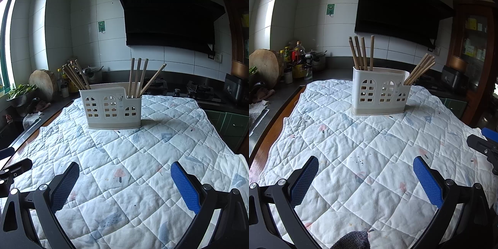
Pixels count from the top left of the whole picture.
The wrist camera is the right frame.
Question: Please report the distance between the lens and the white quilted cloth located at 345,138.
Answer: ~11.3 inches

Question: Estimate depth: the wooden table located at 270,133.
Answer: ~10.2 inches

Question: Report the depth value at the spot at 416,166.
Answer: ~4.0 inches

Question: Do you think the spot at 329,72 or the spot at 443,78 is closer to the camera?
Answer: the spot at 329,72

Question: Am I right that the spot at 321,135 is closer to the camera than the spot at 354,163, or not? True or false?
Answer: false

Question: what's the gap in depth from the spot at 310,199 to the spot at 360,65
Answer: ~5.0 inches

